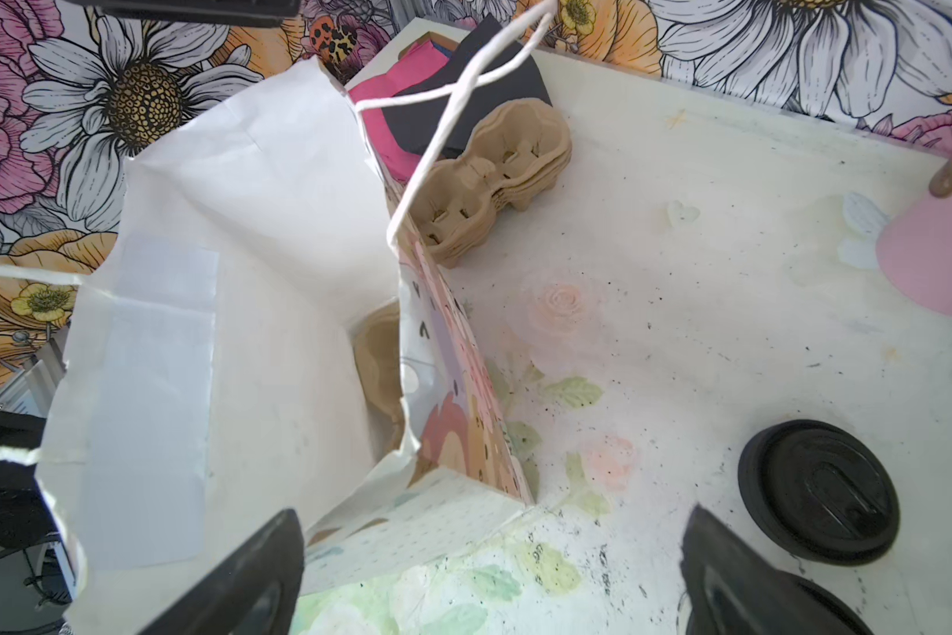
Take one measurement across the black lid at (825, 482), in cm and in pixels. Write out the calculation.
True size ≈ 8.8 cm
Edge pixels: (787, 549), (852, 436)
Size in the image = sqrt((852 - 787)^2 + (549 - 436)^2) = 130 px
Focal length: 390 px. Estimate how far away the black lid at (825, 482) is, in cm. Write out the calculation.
Depth = focal length * true size / size in the image = 390 * 8.8 / 130 = 26.4 cm
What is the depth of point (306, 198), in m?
0.262
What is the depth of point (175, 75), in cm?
53.9
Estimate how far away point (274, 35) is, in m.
0.606
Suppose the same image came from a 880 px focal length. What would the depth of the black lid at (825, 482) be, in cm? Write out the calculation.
Depth = focal length * true size / size in the image = 880 * 8.8 / 130 = 59.6 cm
